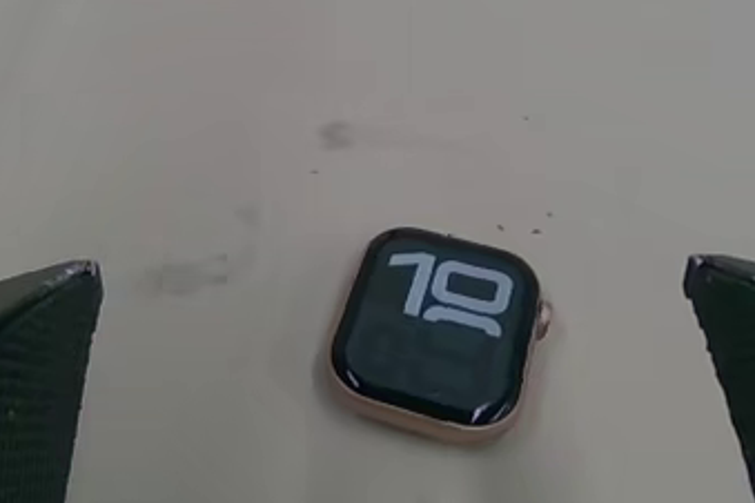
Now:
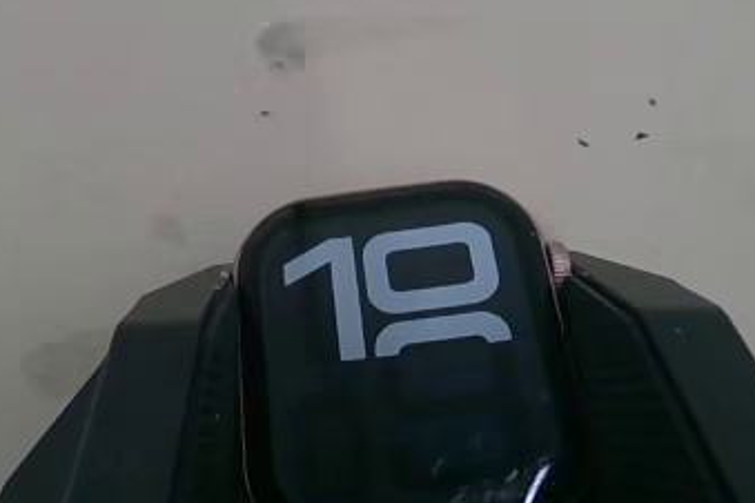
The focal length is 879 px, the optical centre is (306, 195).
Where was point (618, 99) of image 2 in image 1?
[510, 205]
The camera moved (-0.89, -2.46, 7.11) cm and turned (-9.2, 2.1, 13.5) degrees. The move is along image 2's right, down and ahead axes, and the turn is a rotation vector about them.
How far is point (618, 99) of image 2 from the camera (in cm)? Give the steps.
In image 1: (510, 205)
Lens distortion: small
Without the rotation = (510, 205) rotated by (9.2, -2.1, -13.5) degrees = (459, 20)
Shift in x = 459 - 618 = -159 px
Pixels from centre = 459 - 306 = 153 px
Depth = (focal length * move right - pixels from centre * move ahead) / shift = (879 * (-0.89) - 153 * 7.11) / (-159) = (-782.31 - 1087.83) / (-159) = -1870.14 / (-159) = 11.8 cm
